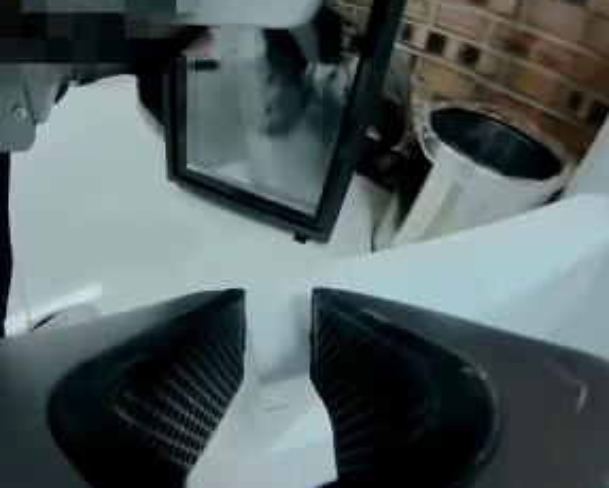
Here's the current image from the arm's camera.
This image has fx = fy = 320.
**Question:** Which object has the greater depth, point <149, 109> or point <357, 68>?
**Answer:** point <149, 109>

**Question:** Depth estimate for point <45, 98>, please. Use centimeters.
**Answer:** around 9.1 cm

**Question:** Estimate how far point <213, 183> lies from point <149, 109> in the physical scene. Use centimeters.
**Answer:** around 38.9 cm

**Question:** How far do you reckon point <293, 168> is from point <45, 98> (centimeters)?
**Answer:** around 53.1 cm

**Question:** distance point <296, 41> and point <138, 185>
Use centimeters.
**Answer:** around 47.1 cm

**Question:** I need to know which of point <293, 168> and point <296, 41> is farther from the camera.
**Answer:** point <293, 168>

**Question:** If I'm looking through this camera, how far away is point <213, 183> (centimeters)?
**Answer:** around 65.2 cm

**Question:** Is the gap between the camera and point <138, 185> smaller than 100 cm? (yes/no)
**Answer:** yes

